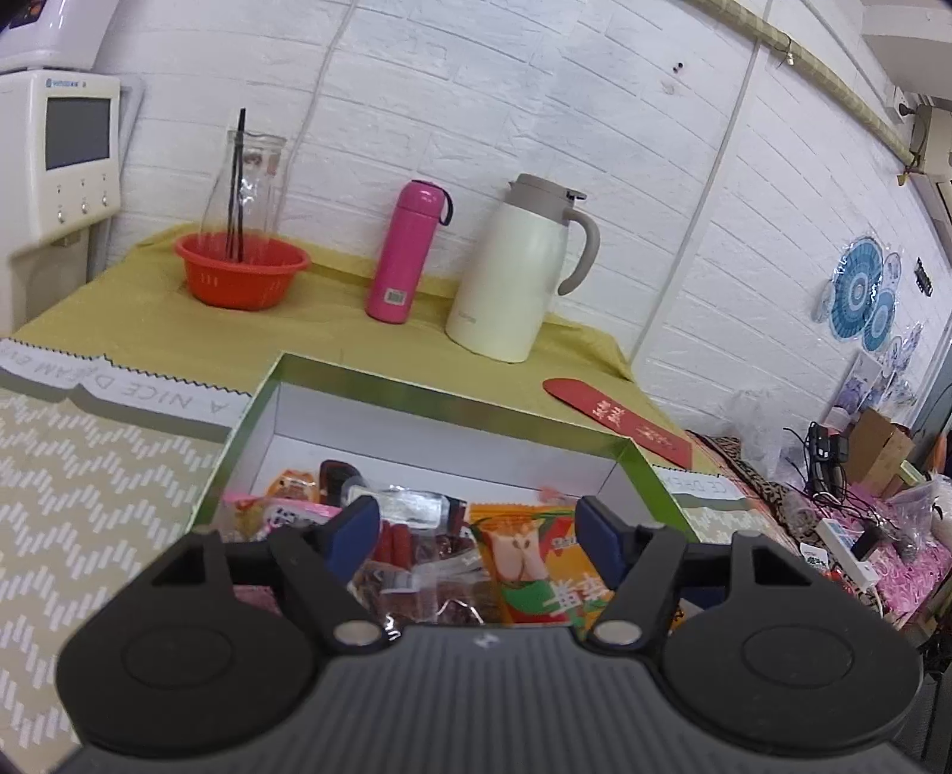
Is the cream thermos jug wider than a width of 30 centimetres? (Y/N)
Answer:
N.
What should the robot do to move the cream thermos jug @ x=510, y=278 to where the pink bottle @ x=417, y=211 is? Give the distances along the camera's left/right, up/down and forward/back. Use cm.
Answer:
left 12.3, then up 8.6, then back 3.6
